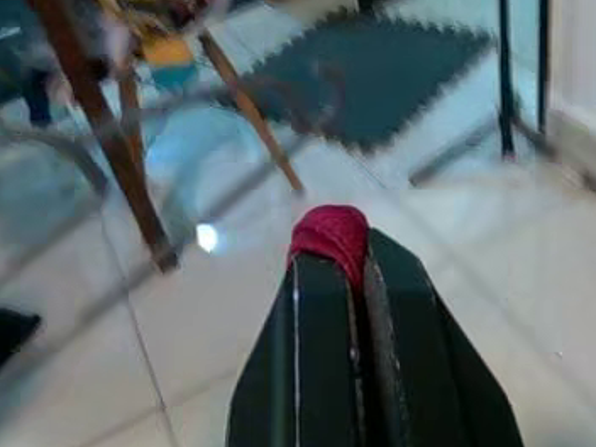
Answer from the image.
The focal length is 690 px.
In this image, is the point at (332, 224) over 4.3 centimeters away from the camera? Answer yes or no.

Yes.

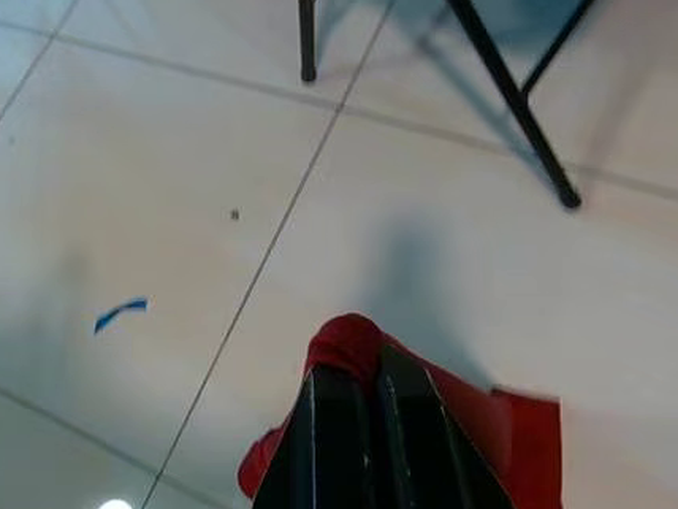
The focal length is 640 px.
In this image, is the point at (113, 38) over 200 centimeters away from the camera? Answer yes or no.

No.

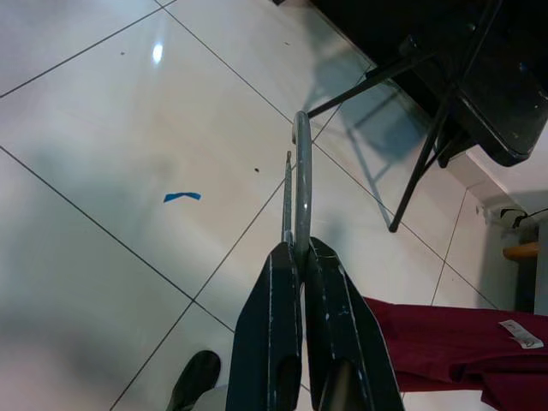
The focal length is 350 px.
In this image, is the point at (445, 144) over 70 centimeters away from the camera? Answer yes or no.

Yes.

